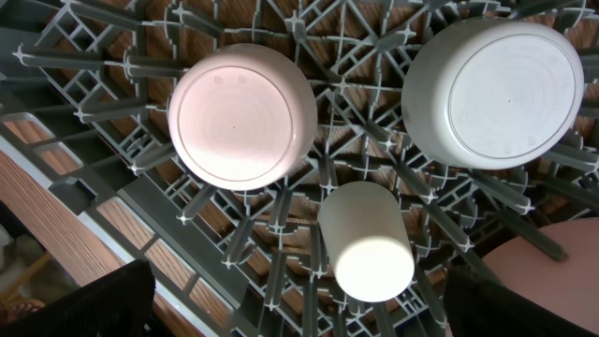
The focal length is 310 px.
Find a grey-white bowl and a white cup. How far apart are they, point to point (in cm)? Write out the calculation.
Grey-white bowl: pixel (499, 89), depth: about 19.9 cm
White cup: pixel (368, 244), depth: about 20.9 cm
Gap across the image: about 13.5 cm
Depth gap = 20.9 - 19.9 = 1.0 cm
Total distance = sqrt(gap across the image^2 + depth gap^2) = sqrt(13.5^2 + 1.0^2) = 13.5 cm
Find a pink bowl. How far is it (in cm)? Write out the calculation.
Position in the image: (241, 114)
Edge pixels: (207, 56), (278, 179)
Apparent size = sqrt((278 - 207)^2 + (179 - 56)^2) = 142 px
Real size: about 9.7 cm
Depth = focal length * real size / apparent size = 310 * 9.7 / 142 = 21.2 cm
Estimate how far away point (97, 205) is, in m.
0.245
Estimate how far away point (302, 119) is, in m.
0.211
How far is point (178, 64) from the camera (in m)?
0.274
